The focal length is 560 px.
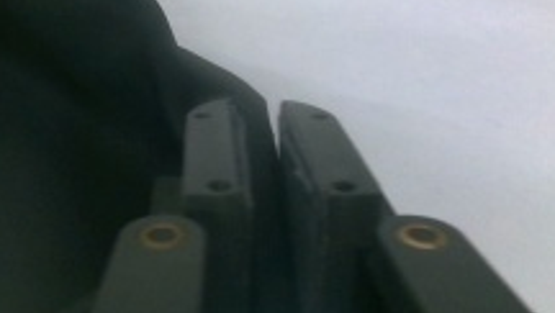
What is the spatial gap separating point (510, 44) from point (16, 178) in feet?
0.423

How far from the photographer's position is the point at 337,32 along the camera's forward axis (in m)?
0.145

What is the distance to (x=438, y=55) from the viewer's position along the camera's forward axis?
0.474ft

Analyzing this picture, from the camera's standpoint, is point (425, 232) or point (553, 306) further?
point (553, 306)

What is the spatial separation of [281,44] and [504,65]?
56mm

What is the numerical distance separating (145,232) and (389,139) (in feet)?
0.258

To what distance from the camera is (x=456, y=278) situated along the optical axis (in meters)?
0.067

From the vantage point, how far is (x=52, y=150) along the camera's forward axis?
0.454 ft

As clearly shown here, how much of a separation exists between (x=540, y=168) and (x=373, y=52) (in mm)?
46

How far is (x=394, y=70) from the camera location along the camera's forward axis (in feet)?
0.466

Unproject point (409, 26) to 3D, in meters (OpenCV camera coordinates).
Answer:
(0.034, -0.034, 0.147)

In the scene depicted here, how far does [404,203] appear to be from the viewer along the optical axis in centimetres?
13.1

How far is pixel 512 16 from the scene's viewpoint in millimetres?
150

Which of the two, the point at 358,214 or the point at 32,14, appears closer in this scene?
the point at 358,214

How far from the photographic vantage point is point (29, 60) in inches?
5.85

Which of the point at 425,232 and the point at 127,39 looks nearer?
the point at 425,232

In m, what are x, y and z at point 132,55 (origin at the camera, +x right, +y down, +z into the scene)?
(-0.039, -0.027, 0.145)

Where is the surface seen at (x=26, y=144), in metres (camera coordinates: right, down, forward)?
(-0.065, -0.003, 0.139)

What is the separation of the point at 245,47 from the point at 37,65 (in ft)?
0.196

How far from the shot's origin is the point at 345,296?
8.3 centimetres
